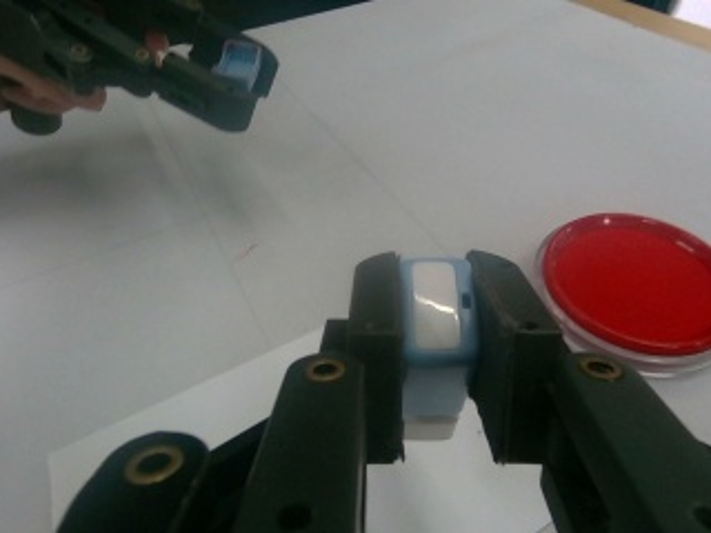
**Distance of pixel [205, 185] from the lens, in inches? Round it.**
~11 in.

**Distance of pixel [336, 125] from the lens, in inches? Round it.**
~13 in.

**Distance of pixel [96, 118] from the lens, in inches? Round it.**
~14 in.

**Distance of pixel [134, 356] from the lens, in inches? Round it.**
~8 in.

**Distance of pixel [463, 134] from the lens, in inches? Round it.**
~12 in.

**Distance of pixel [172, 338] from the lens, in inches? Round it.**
~8 in.

